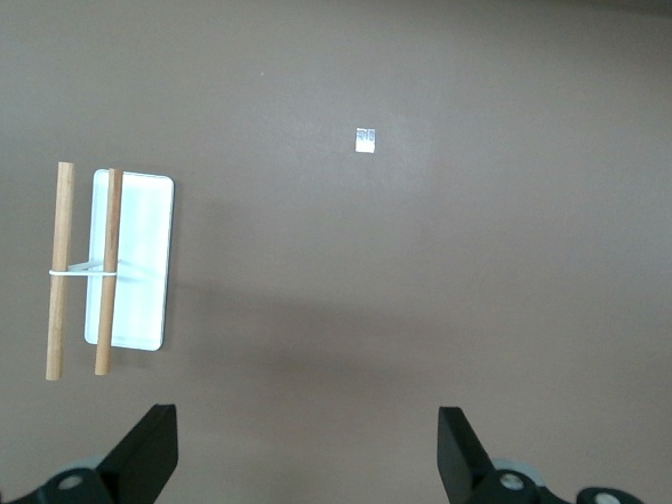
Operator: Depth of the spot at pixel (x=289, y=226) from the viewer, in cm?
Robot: 60.2cm.
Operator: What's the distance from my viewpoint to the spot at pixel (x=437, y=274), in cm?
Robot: 60.6cm.
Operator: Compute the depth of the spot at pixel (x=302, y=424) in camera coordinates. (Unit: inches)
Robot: 24.7in.
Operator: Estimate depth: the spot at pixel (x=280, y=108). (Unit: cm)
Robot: 58.6cm.
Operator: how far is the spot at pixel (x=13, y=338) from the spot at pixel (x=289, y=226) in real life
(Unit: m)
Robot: 0.422m.
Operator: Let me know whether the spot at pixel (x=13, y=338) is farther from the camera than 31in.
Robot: No.
